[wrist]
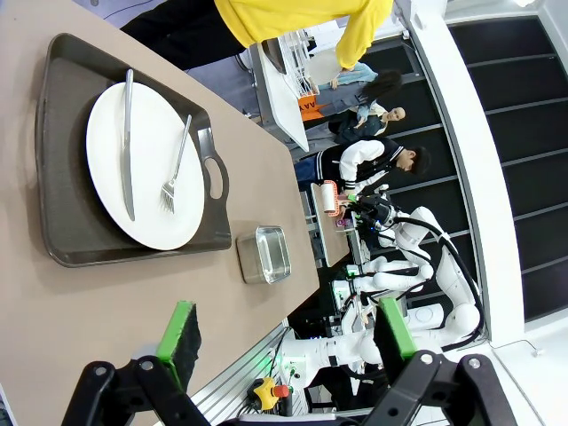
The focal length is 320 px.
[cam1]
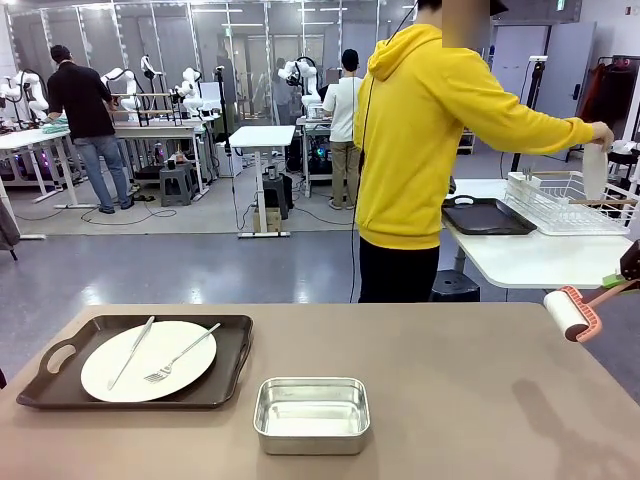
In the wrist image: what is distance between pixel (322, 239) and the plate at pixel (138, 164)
184.9 cm
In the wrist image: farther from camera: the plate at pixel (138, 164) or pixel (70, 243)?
The plate at pixel (138, 164)
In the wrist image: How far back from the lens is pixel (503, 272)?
382.5 cm
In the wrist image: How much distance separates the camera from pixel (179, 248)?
47.5 cm
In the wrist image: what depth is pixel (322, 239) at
219.3 cm
